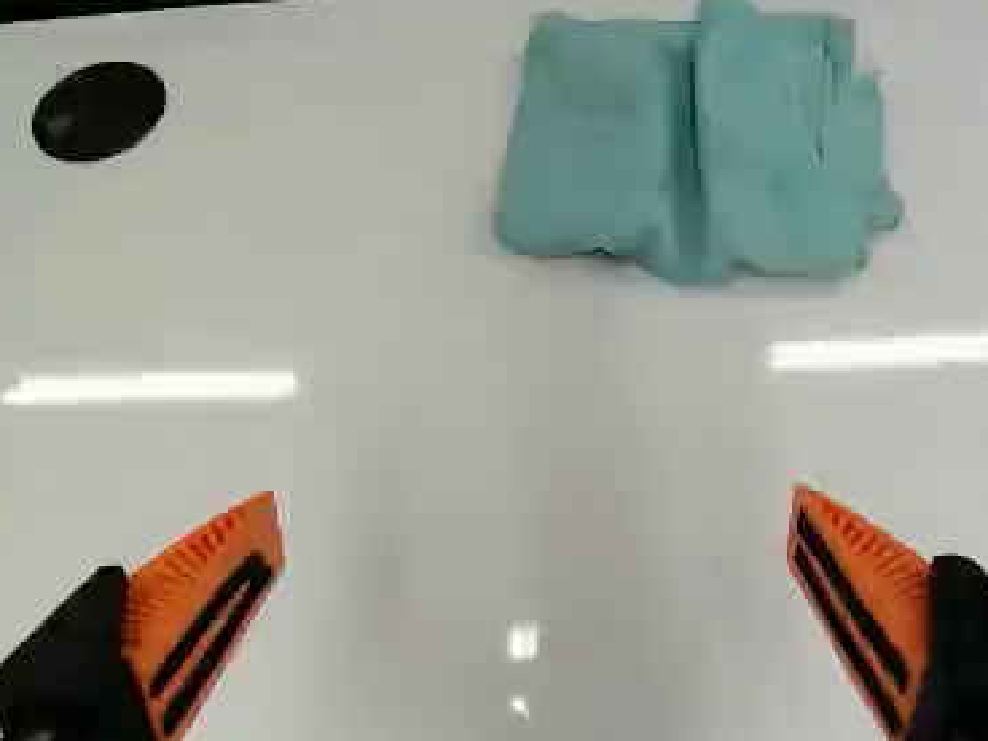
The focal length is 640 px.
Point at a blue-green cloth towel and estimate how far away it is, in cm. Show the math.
Pixel: (702, 151)
Edge pixels: (508, 145), (881, 131)
Size in pixels = √((881 - 508)² + (145 - 131)²) = 373 px
Real size ≈ 22.9 cm
Depth = focal length · real size / size in pixels = 640 · 22.9 / 373 = 39.3 cm
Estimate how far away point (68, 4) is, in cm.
48.2
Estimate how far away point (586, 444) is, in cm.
32.6
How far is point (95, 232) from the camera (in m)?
0.391
